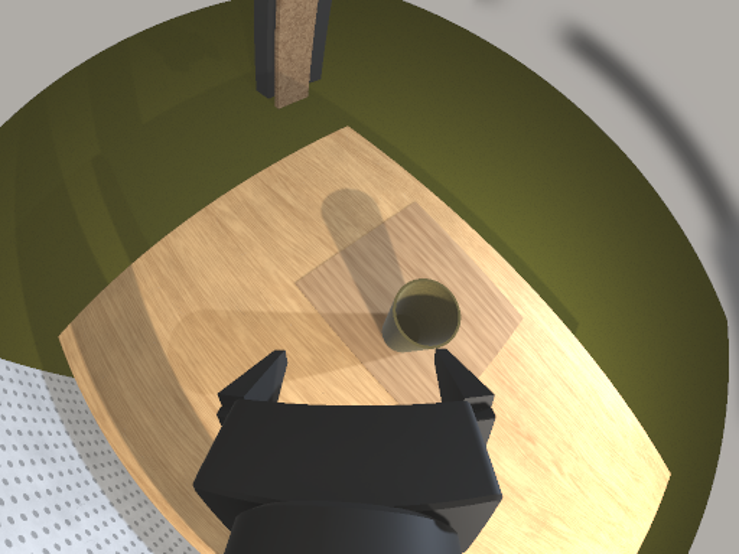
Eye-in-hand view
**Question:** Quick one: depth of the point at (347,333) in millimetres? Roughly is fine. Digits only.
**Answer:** 366

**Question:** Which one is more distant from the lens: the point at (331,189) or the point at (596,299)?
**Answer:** point at (596,299)

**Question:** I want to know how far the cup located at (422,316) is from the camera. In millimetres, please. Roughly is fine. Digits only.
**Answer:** 370

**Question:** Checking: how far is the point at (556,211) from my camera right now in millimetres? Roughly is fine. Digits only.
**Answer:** 1720

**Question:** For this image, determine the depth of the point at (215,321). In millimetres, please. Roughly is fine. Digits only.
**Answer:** 338

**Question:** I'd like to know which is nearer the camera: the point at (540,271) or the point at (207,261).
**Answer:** point at (207,261)

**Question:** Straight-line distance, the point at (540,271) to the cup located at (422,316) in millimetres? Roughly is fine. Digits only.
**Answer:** 1410

